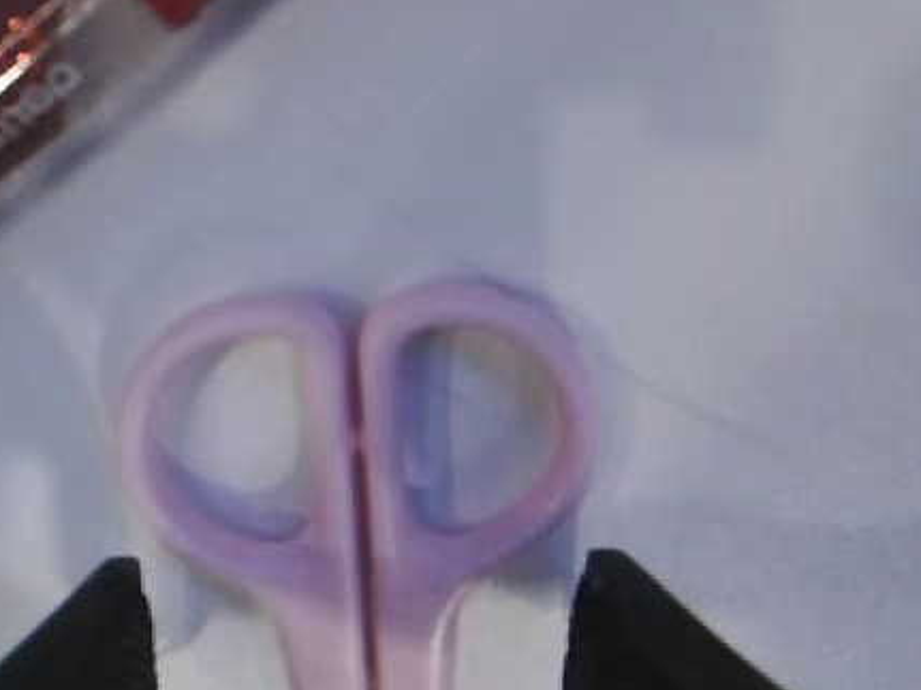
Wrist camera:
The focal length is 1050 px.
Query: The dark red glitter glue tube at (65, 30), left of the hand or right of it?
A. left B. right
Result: A
